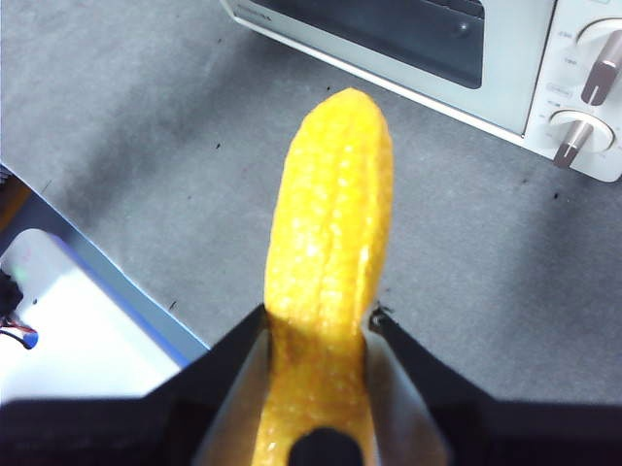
Verify: pixel (x=324, y=359) has smaller depth from the camera than pixel (x=213, y=52).
[a] Yes
[b] No
[a]
What margin of depth does pixel (x=82, y=105) have over pixel (x=180, y=219)?
[a] 12.4 centimetres
[b] 7.9 centimetres
[b]
Checking: how far is pixel (x=165, y=338) from my camera right now?
[a] 39.8 centimetres
[b] 7.3 centimetres
[c] 12.9 centimetres
[d] 22.6 centimetres
[a]
Give the depth of pixel (x=284, y=60) relative to the camera.
[a] 82.5 centimetres
[b] 43.2 centimetres
[c] 22.7 centimetres
[b]
Taking depth into account, what's the distance between pixel (x=213, y=52) and pixel (x=324, y=359)?
[a] 21.5 centimetres
[b] 42.7 centimetres
[b]
